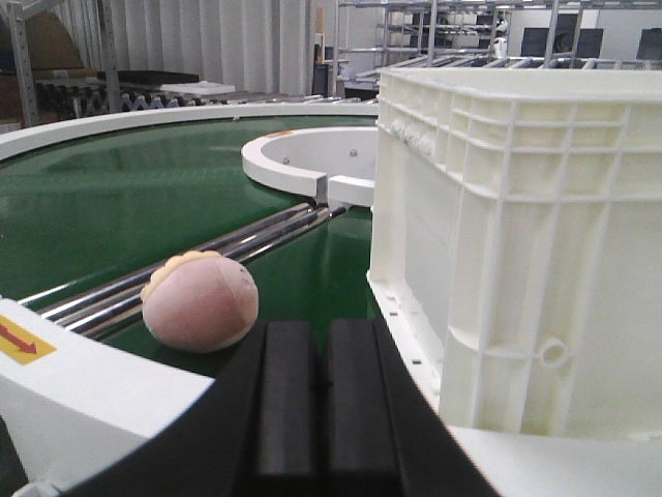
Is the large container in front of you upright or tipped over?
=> Upright
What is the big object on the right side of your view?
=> It is an off-white plastic bin with ribbed sides.
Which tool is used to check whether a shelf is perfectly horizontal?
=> A spirit level
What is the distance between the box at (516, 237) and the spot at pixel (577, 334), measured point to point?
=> 6.6 cm
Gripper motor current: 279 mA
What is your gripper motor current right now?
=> 279 mA
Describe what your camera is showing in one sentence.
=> A rounded pinkish object with a tan ridge lies on a green surface with white curved borders and metal rods, next to a large off-white plastic container, with racks in the background.
